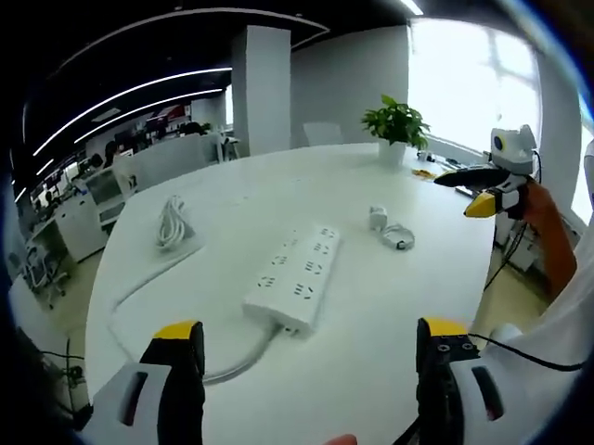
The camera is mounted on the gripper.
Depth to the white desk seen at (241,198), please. I'd say 54.1 centimetres.
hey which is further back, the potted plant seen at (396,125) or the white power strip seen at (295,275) It would be the potted plant.
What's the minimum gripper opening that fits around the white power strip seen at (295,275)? About 9.0 centimetres across.
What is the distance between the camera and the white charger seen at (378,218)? About 38.1 centimetres.
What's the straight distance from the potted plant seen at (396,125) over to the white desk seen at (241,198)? roughly 75.8 centimetres
